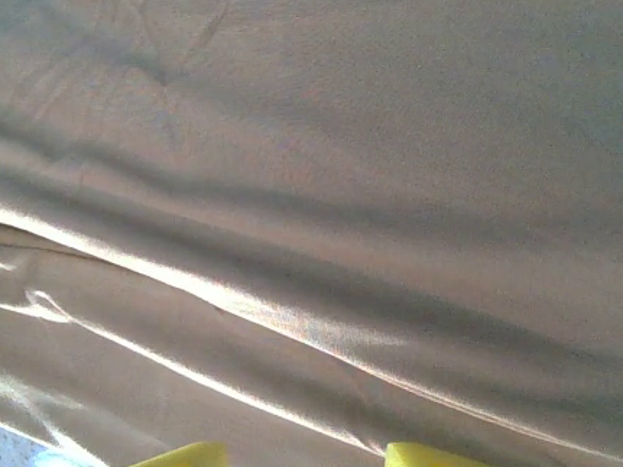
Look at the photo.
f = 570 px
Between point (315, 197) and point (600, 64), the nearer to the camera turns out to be point (600, 64).
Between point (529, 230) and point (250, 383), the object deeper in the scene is point (250, 383).
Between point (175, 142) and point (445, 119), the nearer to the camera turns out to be point (445, 119).
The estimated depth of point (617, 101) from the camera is 131 millimetres.
